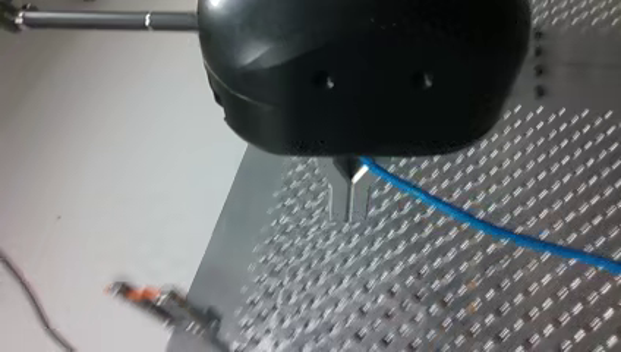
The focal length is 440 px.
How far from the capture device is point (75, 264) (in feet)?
1.464

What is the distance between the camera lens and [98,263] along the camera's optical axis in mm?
443

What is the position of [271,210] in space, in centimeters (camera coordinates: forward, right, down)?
(41.9, -4.1, 1.9)

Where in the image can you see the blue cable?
(470,220)

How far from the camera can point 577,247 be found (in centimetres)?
35.1

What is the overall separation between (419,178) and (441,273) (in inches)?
3.75

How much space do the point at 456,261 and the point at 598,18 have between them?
34.2cm

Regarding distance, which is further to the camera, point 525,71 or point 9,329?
point 525,71

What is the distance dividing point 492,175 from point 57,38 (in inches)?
26.48

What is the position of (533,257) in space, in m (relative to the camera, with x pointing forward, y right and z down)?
(0.352, 0.172, 0.053)

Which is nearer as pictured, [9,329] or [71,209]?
[9,329]

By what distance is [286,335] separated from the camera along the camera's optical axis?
349 mm

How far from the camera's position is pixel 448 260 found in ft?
1.187

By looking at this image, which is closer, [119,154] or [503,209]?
[503,209]

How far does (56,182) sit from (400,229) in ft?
1.317

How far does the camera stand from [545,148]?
407mm

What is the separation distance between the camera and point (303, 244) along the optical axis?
39.2 cm

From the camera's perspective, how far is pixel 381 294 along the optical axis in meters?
0.355
